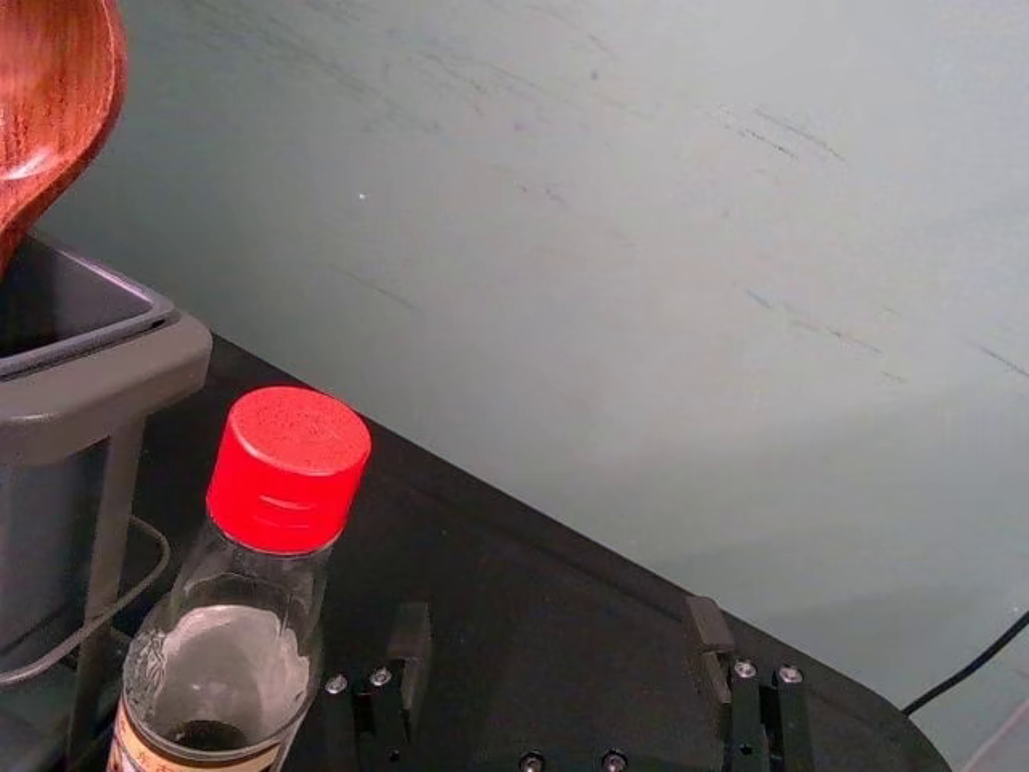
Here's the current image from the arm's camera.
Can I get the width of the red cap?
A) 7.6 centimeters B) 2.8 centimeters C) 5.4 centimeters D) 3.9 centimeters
B) 2.8 centimeters

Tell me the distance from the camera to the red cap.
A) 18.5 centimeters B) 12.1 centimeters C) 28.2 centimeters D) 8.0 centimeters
B) 12.1 centimeters

